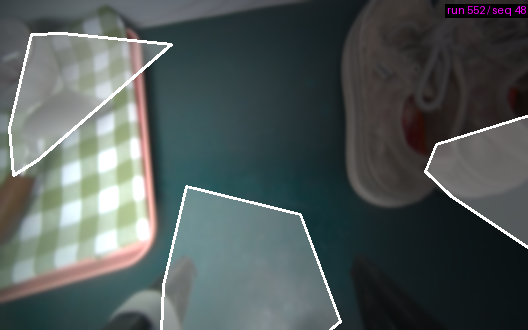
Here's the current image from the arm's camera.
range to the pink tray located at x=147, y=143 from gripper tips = 21.7 centimeters
